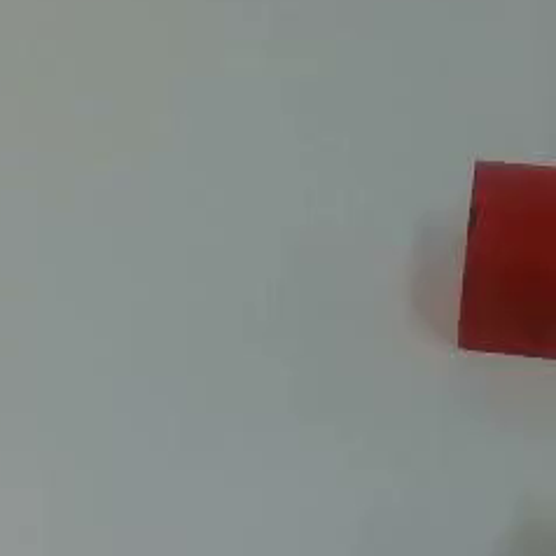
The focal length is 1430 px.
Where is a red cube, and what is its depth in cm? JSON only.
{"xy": [538, 258], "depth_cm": 47.7}
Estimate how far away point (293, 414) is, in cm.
50.1
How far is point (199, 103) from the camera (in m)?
0.610
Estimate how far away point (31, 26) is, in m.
0.649
